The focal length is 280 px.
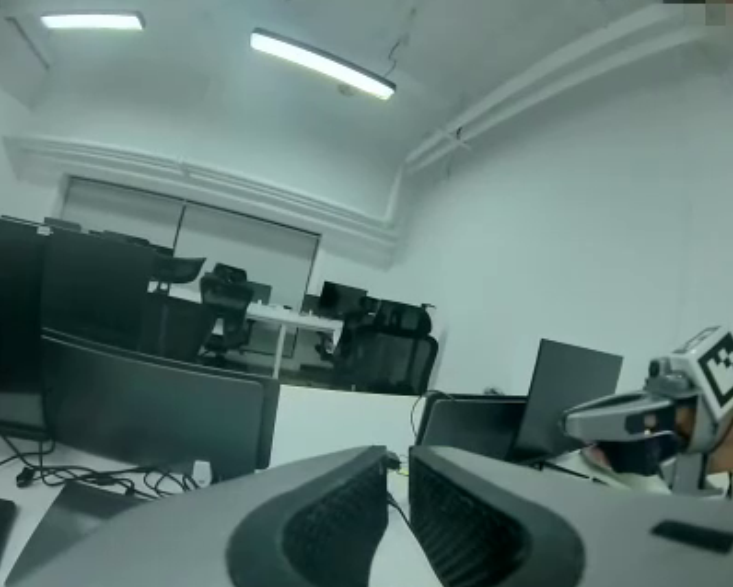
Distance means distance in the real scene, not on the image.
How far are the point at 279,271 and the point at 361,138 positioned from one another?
83.46 inches

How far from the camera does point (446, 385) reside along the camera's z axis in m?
2.28

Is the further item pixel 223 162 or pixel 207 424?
pixel 223 162

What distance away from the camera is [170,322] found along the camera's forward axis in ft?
3.87

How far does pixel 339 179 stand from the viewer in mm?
3530

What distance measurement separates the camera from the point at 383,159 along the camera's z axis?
12.009 ft

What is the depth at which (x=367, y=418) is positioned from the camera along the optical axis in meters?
1.04

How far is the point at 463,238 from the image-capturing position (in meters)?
2.50

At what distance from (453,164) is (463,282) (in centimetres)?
152.0

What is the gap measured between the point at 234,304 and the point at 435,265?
2090 millimetres

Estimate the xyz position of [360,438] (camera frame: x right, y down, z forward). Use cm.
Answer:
(-2.9, 49.1, 87.0)

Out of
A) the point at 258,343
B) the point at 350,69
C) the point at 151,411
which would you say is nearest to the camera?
the point at 151,411

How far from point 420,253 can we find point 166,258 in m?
2.58

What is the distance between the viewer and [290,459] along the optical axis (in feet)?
2.22

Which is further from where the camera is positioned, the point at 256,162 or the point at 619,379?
the point at 256,162

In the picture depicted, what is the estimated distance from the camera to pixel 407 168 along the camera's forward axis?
332.3cm

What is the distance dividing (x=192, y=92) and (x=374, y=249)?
10.561ft

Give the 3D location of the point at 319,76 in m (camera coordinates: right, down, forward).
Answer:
(-0.573, -2.436, 2.701)

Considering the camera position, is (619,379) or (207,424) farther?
(619,379)

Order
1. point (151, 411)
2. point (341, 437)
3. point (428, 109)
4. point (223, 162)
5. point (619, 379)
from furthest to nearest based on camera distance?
point (223, 162) → point (428, 109) → point (619, 379) → point (341, 437) → point (151, 411)

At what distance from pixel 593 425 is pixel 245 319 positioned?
305.0 cm

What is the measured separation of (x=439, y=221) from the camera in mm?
2973

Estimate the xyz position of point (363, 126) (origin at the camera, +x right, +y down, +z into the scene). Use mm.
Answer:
(-73, -2232, 3419)
